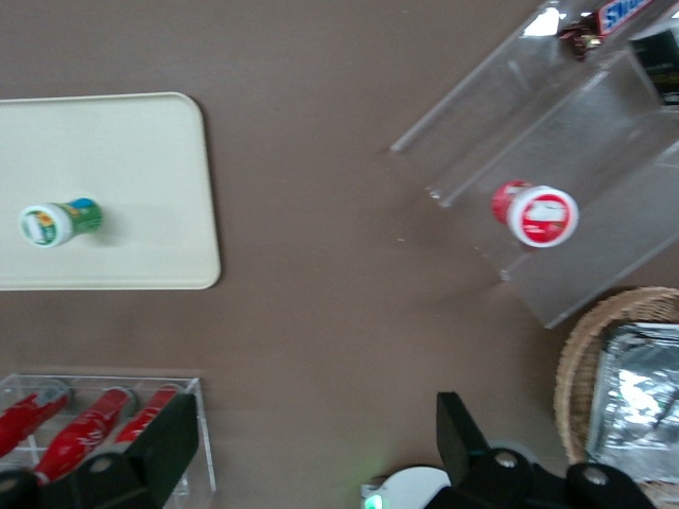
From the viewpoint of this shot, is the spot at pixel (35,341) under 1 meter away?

Yes.

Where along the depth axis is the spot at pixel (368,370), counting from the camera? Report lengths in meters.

Around 0.618 meters.

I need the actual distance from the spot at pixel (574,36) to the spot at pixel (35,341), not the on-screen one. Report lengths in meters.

Around 0.858 meters.

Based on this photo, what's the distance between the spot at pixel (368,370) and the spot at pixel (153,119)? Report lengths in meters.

Around 0.464 meters.

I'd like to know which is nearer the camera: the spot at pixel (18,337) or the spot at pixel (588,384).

The spot at pixel (588,384).

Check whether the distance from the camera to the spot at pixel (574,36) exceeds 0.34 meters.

Yes.

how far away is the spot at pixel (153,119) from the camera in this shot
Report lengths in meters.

Around 0.534 meters.

